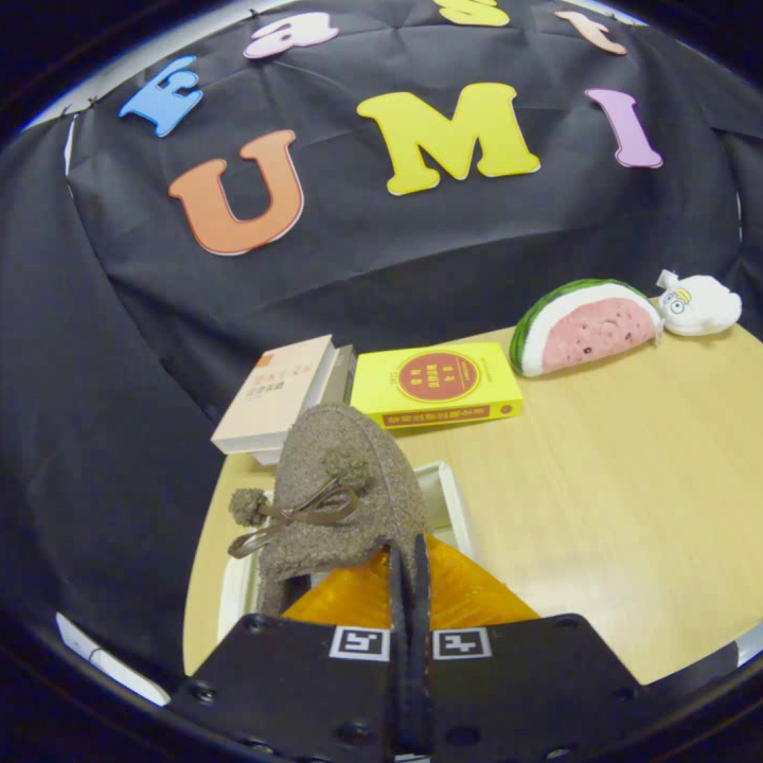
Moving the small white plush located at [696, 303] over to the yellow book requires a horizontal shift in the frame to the left.
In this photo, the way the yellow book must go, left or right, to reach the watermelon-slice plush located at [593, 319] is right.
